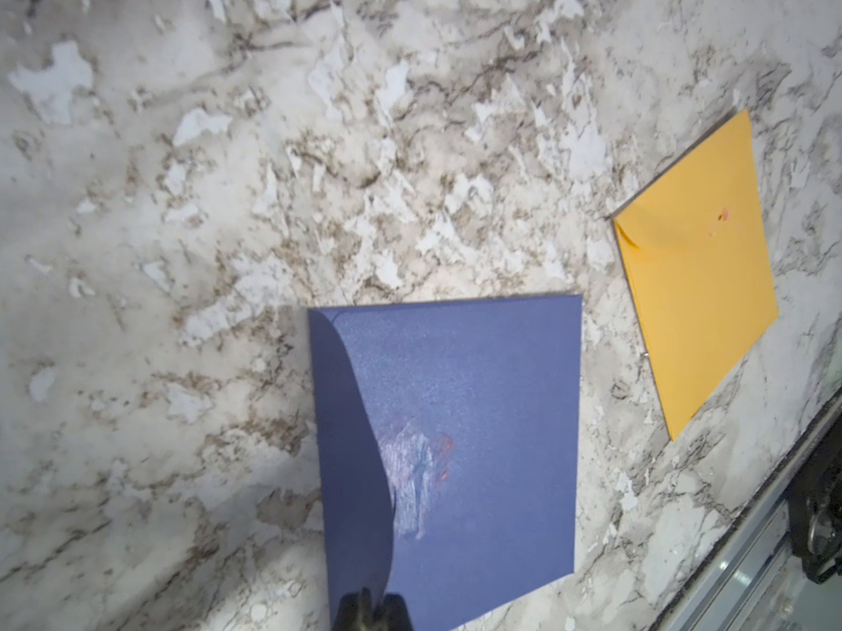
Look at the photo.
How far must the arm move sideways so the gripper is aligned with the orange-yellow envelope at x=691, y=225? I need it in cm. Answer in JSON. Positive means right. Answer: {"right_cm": 15.1}
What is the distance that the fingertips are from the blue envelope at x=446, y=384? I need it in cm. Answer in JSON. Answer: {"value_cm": 6.9}
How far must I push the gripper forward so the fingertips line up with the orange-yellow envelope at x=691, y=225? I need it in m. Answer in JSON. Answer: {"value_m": 0.138}
